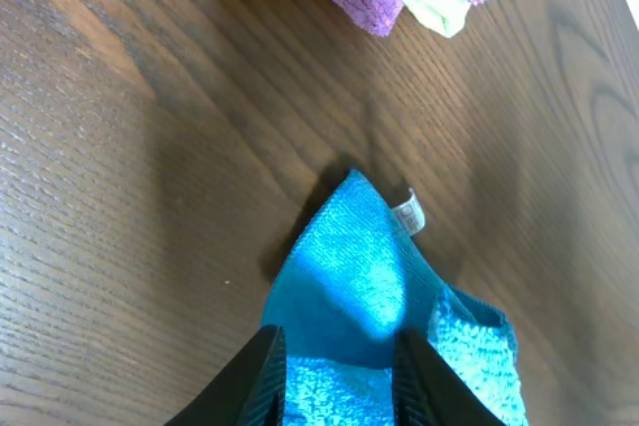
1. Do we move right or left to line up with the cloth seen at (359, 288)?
right
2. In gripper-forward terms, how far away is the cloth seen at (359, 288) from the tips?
0.100 m
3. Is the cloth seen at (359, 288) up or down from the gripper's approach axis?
down
